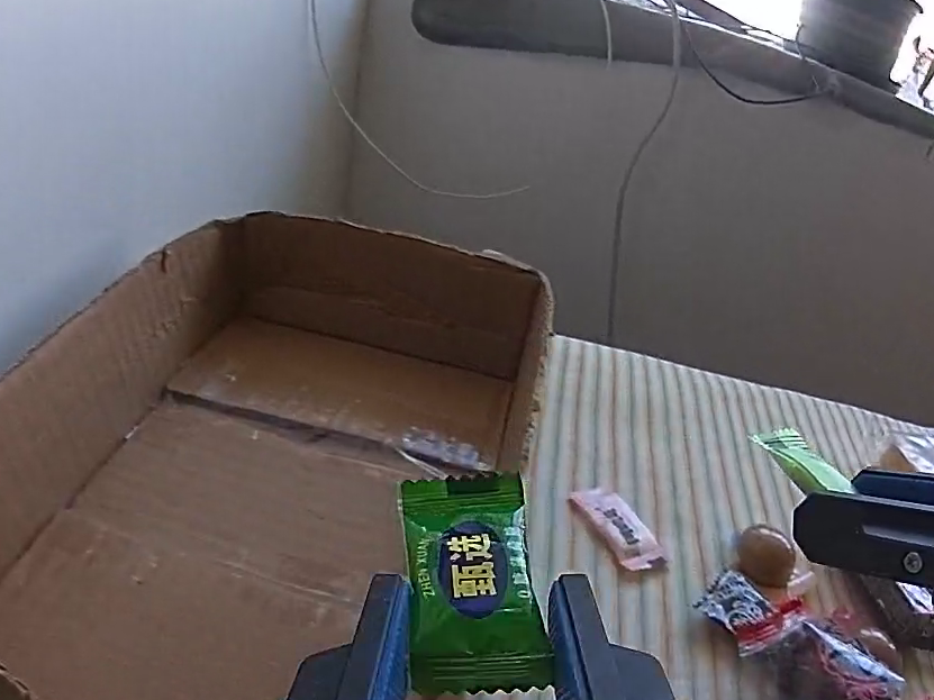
1. If you extend the line from the green candy @ [478, 626] through the pink packet @ [620, 530] beyond the pink packet @ [620, 530], does it keep heading left or right horizontally?
right
2. If a torch held at the camera lights two identical objects, which ends up lit more strongly, the green candy @ [478, 626] or the pink packet @ [620, 530]?
the green candy
3. If the camera photo were rotated 180 degrees, which side of the pink packet @ [620, 530] would the green candy @ [478, 626] appear on: left or right?
right
4. If one sentence says the cardboard box @ [165, 510] is not left of centre and another says the cardboard box @ [165, 510] is not right of centre, which sentence is wrong, the first or the second?
the first
5. Towing the pink packet @ [620, 530] and the green candy @ [478, 626] away from the lens together, is the green candy @ [478, 626] the trailing one?
yes
